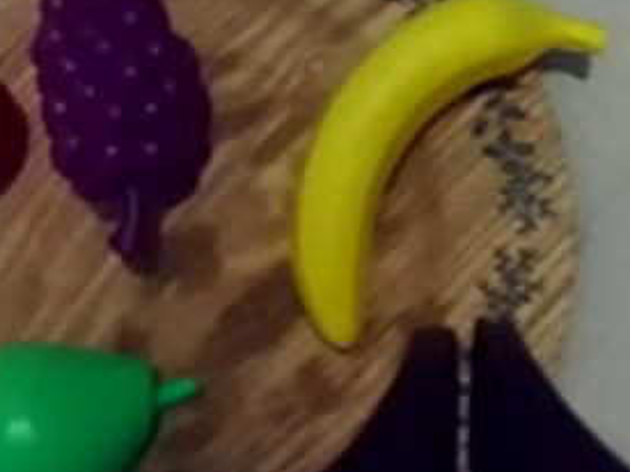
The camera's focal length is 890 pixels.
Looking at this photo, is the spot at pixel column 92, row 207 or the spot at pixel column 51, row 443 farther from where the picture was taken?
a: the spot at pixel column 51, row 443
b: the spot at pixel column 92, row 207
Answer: b
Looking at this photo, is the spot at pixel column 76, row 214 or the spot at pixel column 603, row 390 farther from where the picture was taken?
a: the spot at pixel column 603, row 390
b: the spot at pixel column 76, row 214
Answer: b
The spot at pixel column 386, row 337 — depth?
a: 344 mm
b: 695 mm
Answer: a
